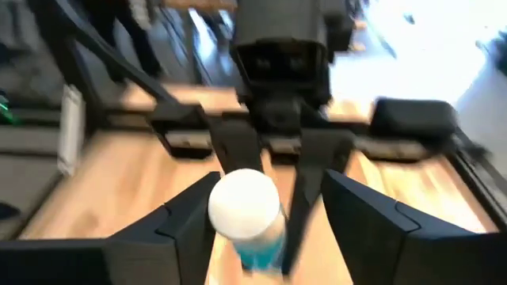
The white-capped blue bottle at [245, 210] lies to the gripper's left.
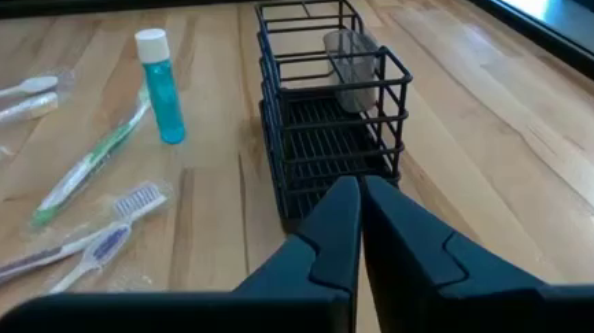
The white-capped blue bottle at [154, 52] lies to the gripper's left.
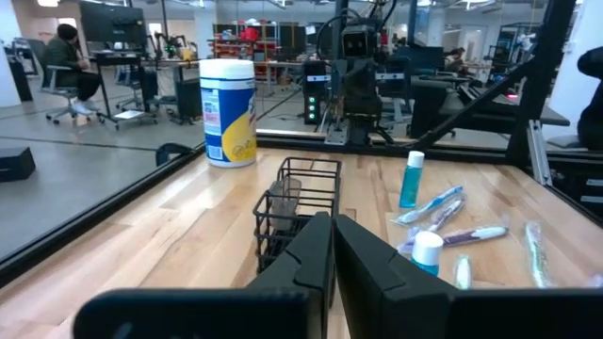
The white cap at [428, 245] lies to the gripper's right.
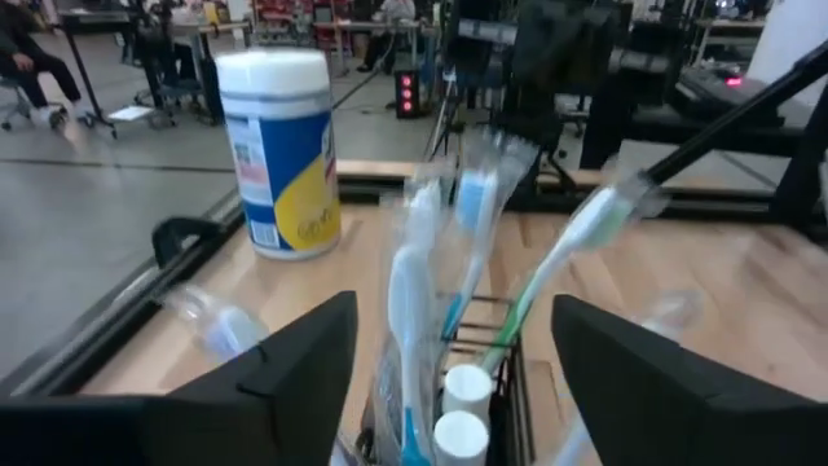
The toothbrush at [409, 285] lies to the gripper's left.
